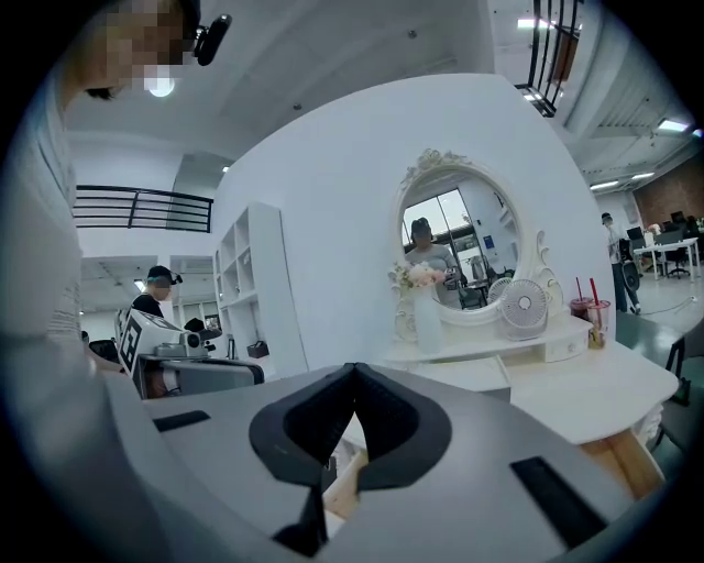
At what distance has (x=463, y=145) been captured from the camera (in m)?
0.490

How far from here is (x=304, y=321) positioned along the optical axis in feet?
3.495

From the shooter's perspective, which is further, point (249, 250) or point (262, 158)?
point (262, 158)

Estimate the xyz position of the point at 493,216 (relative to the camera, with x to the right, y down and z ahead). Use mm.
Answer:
(549, -263, 516)

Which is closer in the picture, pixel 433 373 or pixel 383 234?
pixel 433 373

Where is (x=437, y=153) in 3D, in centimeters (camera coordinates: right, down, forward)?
(33.6, -52.1, 52.9)

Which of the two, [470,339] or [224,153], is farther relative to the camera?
[224,153]

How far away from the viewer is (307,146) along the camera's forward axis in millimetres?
1029

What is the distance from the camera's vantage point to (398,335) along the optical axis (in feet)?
2.262

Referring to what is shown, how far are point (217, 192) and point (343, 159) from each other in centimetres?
309.4

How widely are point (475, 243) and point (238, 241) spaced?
1.483 m

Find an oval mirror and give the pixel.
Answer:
(451, 247)

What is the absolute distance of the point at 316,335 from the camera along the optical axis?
3.317 ft

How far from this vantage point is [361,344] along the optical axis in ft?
2.737

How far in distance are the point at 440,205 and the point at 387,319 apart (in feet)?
1.841

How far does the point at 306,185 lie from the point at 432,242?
2.982ft

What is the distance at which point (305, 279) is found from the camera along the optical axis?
41.21 inches

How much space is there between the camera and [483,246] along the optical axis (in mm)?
555
